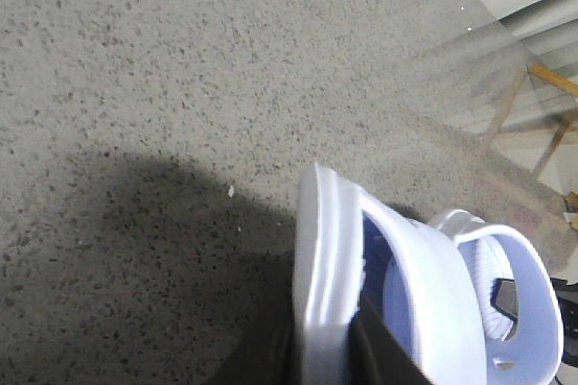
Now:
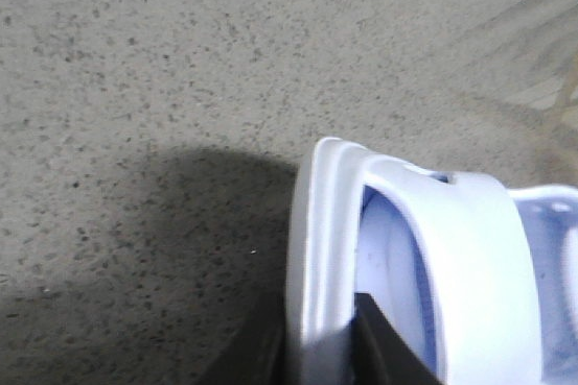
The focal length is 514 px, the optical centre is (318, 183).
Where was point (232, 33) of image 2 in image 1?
[235, 36]
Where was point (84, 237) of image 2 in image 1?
[111, 200]
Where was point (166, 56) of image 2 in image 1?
[182, 50]
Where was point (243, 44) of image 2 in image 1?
[243, 46]
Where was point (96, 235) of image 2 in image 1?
[121, 200]
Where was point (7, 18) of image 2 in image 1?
[58, 1]
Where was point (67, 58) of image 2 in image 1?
[104, 43]
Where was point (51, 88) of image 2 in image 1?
[91, 68]
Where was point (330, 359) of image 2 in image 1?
moved
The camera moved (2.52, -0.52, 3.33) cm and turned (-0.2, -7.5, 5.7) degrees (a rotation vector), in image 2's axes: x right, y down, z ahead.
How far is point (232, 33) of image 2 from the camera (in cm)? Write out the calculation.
Match in image 1: (235, 36)
Lens distortion: small
With the camera's turn undone = (235, 36) rotated by (0.2, 7.5, -5.7) degrees = (289, 42)
Disparity in x = 289 - 232 = 57 px
Pixels from centre = 289 - 318 = -29 px
Depth = (focal length * move right - pixels from centre * move ahead) / disparity = (514 * 2.52 - (-29) * 3.33) / 57 = (1295.28 - (-96.57)) / 57 = 1391.85 / 57 = 24.4 cm
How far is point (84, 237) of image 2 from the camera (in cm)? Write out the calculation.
Match in image 1: (111, 200)
Lens distortion: small
With the camera's turn undone = (111, 200) rotated by (0.2, 7.5, -5.7) degrees = (188, 214)
Disparity in x = 188 - 84 = 104 px
Pixels from centre = 188 - 318 = -130 px
Depth = (focal length * move right - pixels from centre * move ahead) / disparity = (514 * 2.52 - (-130) * 3.33) / 104 = (1295.28 - (-432.9)) / 104 = 1728.18 / 104 = 16.6 cm
